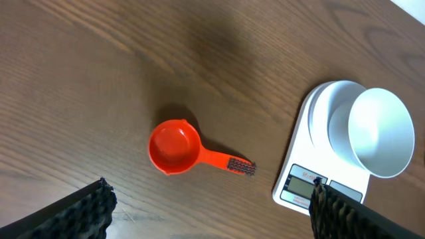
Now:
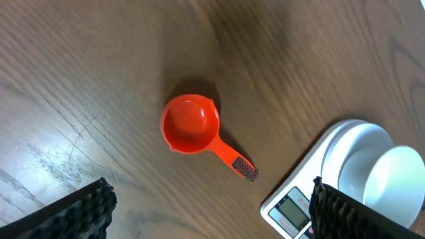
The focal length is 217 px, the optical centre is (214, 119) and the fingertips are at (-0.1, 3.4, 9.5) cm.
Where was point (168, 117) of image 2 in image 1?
[153, 148]
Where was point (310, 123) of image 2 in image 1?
[285, 103]
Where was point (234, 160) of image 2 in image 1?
[227, 162]
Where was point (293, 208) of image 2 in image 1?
[301, 184]
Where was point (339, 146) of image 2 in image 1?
[317, 111]
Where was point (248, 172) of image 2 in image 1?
[246, 168]
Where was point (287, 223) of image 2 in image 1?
[301, 200]
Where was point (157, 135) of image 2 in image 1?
[151, 167]
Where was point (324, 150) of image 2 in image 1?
[306, 121]
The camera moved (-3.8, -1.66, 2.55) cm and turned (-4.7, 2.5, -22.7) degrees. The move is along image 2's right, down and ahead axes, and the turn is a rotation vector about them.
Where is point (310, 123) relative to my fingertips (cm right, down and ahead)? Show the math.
Match in image 1: (285, 103)
Lens distortion: small
With the camera's turn undone = (285, 103) rotated by (4.7, -2.5, 22.7) degrees = (279, 112)
Disparity in x = 279 - 310 = -31 px
Pixels from centre = 279 - 214 = 65 px
Depth = (focal length * move right - pixels from centre * move ahead) / disparity = (217 * (-3.8) - 65 * 2.55) / (-31) = (-824.6 - 165.75) / (-31) = -990.35 / (-31) = 31.9 cm
Right of the camera ≈ 14.3 cm
Down from the camera ≈ 0.5 cm
Offset = (right, down, depth) - fingertips = (14.3, 0.5, 31.9) - (-0.1, 3.4, 9.5) = (14.4, -2.9, 22.4) cm
Would closing now pinch that exact spot? no
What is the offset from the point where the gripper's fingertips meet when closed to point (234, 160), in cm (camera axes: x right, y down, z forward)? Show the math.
Match in image 1: (227, 162)
Lens distortion: small
With the camera's turn undone = (227, 162) rotated by (4.7, -2.5, 22.7) degrees = (204, 144)
Disparity in x = 204 - 234 = -30 px
Pixels from centre = 204 - 214 = -10 px
Depth = (focal length * move right - pixels from centre * move ahead) / disparity = (217 * (-3.8) - (-10) * 2.55) / (-30) = (-824.6 - (-25.5)) / (-30) = -799.1 / (-30) = 26.6 cm
Right of the camera = (x - centre x) * depth / focal length = (234 - 214) * 26.6 / 217 = 2.5 cm
Down from the camera = (y - centre y) * depth / focal length = (160 - 119) * 26.6 / 217 = 5.0 cm
Offset = (right, down, depth) - fingertips = (2.5, 5.0, 26.6) - (-0.1, 3.4, 9.5) = (2.6, 1.6, 17.1) cm
Would closing now pinch that exact spot? no
